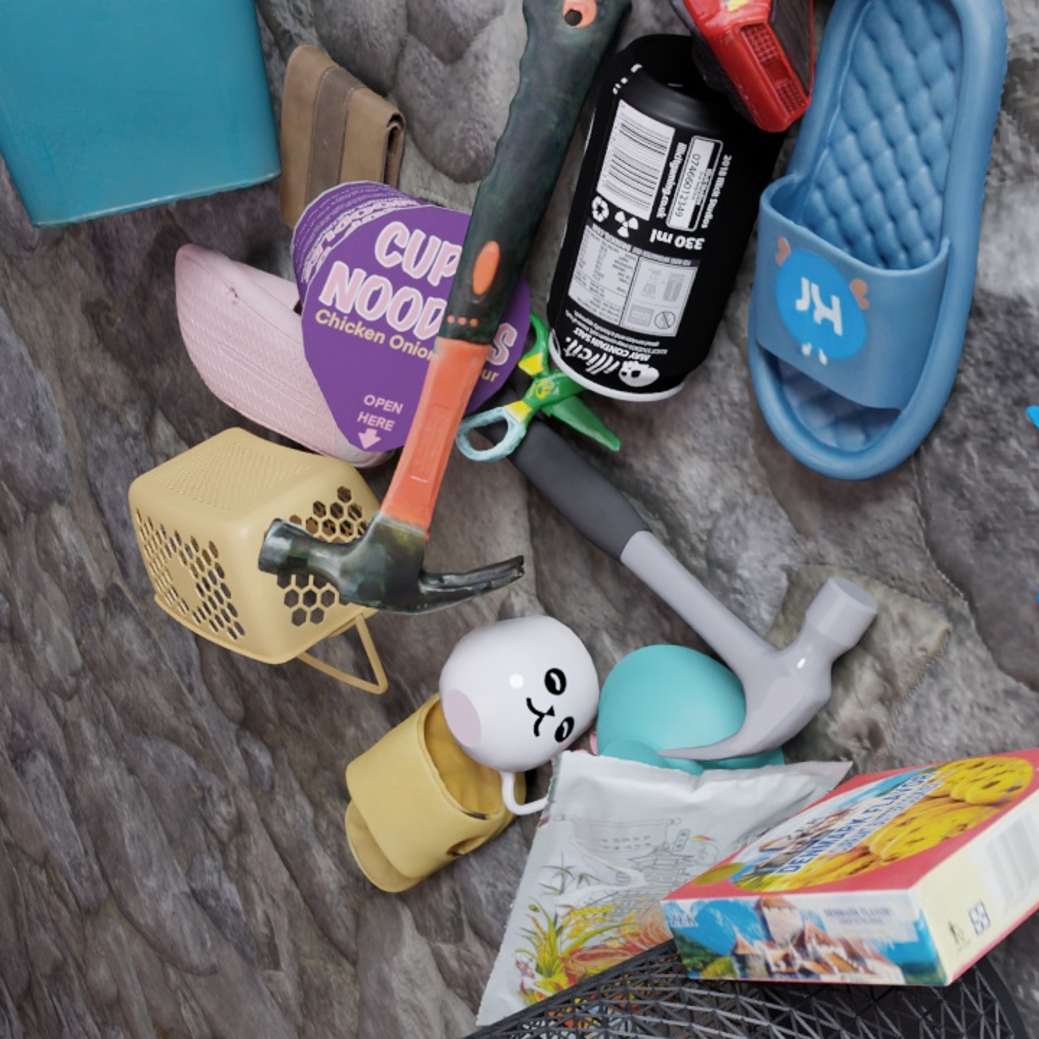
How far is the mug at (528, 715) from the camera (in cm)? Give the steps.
Opposite edges: (519, 617), (518, 814)
Real size: about 11.9 cm
Size in pixels = sqrt((519 - 518)^2 + (814 - 617)^2) = 197 px
Focal length: about 1320 px
Distance from the camera = focal length * real size / size in pixels = 1320 * 11.9 / 197 = 79.7 cm
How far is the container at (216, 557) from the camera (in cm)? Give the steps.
Opposite edges: (253, 433), (254, 660)
Real size: about 15.7 cm
Size in pixels = sqrt((254 - 253)^2 + (660 - 433)^2) = 227 px
Distance from the camera = focal length * real size / size in pixels = 1320 * 15.7 / 227 = 91.3 cm
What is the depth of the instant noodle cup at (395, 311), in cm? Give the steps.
Opposite edges: (382, 183), (382, 452)
Real size: about 14.9 cm
Size in pixels = 452 - 183 = 269 px
Distance from the camera = focal length * real size / size in pixels = 1320 * 14.9 / 269 = 73.1 cm
